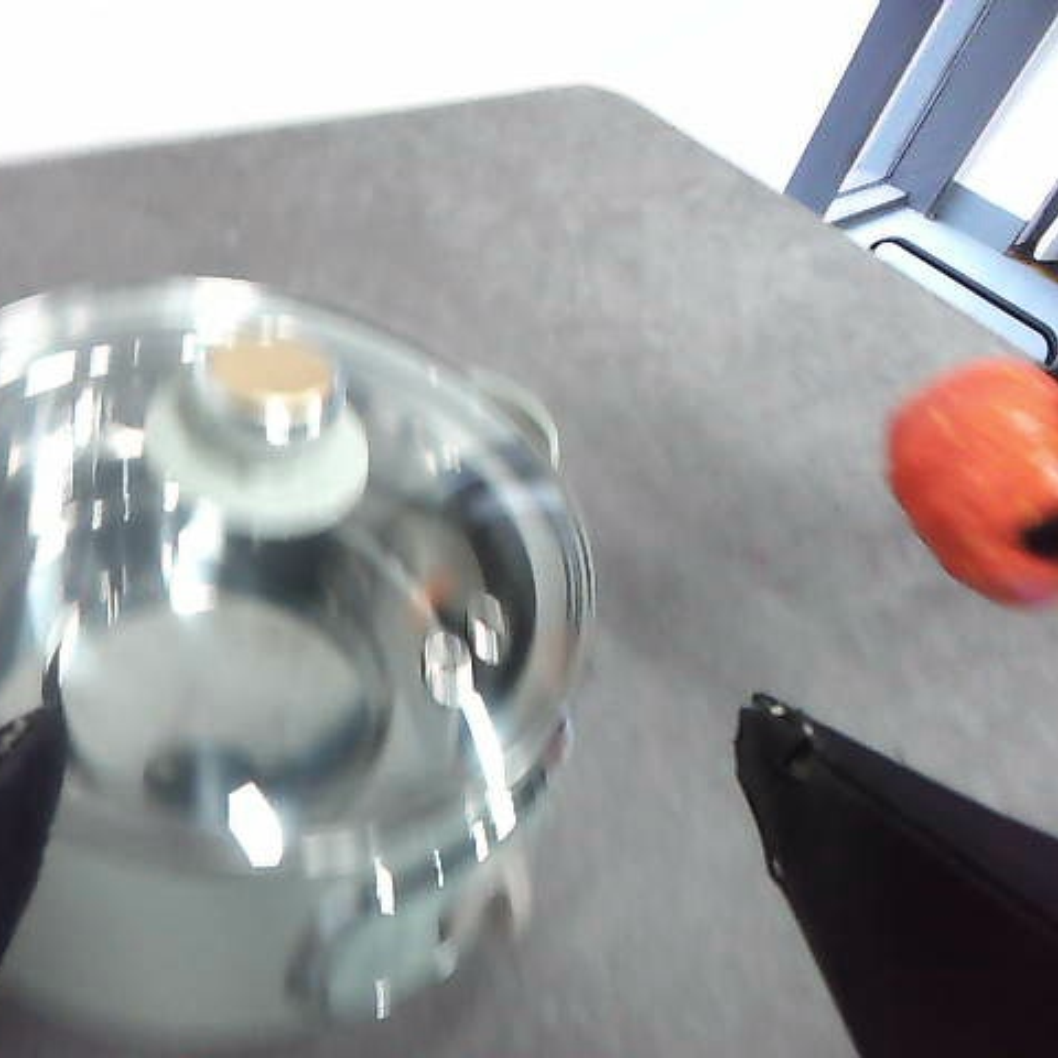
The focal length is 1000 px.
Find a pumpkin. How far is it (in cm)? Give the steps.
Location: (988, 477)
Edge pixels: (990, 360), (990, 598)
Size in the image = 598 - 360 = 238 px
True size ≈ 8.8 cm
Depth = focal length × true size / size in the image = 1000 × 8.8 / 238 = 37.0 cm
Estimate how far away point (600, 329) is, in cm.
74.6
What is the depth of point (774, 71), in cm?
138.8
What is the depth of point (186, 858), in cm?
26.9
